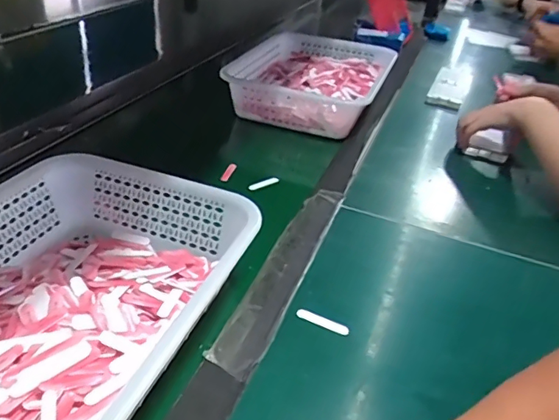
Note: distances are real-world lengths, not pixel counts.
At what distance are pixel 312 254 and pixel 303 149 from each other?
0.333 metres

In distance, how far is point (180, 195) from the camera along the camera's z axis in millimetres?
528

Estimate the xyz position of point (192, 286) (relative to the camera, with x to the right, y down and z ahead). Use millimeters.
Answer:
(-86, 75, 479)

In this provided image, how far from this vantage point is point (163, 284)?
0.459 metres

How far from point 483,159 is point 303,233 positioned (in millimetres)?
420

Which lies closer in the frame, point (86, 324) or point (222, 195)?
point (86, 324)

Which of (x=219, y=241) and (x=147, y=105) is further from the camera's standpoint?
(x=147, y=105)

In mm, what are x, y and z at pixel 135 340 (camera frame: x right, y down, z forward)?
(-110, 100, 366)

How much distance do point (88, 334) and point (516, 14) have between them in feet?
7.496

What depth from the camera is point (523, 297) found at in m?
0.555

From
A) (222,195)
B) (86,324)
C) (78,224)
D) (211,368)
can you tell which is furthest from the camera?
(78,224)

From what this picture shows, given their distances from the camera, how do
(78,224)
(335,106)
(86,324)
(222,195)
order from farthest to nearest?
(335,106) → (78,224) → (222,195) → (86,324)

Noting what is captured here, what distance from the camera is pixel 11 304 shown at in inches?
14.73

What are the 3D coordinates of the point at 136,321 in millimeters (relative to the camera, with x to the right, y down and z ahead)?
(-116, 90, 389)

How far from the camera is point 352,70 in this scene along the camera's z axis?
1023 mm

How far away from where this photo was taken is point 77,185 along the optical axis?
55.3 centimetres

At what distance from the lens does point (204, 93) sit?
33.45 inches

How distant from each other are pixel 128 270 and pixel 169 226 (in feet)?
0.261

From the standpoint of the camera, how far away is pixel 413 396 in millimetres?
422

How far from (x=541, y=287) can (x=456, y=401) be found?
0.222 meters

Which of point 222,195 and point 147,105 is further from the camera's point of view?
point 147,105

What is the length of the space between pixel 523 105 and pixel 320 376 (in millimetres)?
581

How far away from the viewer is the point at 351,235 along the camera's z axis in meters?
0.617
